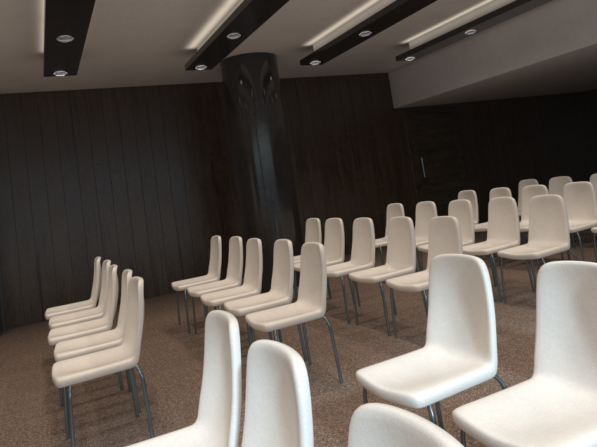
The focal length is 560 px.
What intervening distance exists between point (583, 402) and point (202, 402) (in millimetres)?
1360

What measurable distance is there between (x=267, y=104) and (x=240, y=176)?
1030 millimetres

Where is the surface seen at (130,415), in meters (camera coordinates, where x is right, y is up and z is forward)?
(-1.09, -1.23, 3.88)

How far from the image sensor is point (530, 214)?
5200mm

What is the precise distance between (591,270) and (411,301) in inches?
149

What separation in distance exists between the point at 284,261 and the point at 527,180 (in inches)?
199

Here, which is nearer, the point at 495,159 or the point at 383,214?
the point at 383,214

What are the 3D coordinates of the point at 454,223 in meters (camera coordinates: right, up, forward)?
(1.21, 0.00, 4.35)

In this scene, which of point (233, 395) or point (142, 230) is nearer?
point (233, 395)

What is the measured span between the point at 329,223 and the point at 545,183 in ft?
24.5

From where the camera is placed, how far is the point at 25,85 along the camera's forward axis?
722cm

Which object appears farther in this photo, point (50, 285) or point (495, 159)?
point (495, 159)

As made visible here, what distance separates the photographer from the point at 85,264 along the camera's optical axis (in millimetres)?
8039

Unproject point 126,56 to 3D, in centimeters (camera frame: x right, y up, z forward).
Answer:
(-209, 201, 652)

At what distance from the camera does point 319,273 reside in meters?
4.00

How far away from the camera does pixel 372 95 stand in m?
10.0

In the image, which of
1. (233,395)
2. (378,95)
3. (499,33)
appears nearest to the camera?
(233,395)

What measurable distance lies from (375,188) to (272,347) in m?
8.61

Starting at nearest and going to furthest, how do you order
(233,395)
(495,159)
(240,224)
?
(233,395) < (240,224) < (495,159)

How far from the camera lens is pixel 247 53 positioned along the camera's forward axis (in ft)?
23.6

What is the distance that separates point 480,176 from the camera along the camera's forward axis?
11.1 metres

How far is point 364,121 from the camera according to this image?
392 inches

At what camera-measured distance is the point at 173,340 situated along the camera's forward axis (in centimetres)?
569
